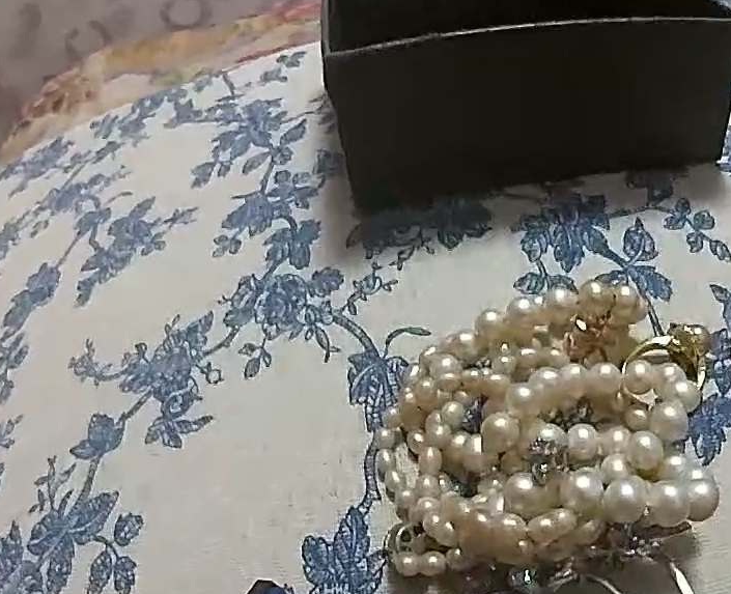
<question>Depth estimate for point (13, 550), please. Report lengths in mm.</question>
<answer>approx. 145 millimeters</answer>
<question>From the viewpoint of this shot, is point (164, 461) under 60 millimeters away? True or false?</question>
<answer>false</answer>
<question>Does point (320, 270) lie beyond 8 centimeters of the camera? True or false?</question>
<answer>true</answer>
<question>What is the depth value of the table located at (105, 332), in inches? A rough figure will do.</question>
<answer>approx. 8 inches</answer>
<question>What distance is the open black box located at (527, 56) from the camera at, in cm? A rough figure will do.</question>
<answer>approx. 17 centimeters</answer>
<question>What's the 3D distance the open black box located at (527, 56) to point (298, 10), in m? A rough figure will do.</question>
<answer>approx. 1.29 meters</answer>
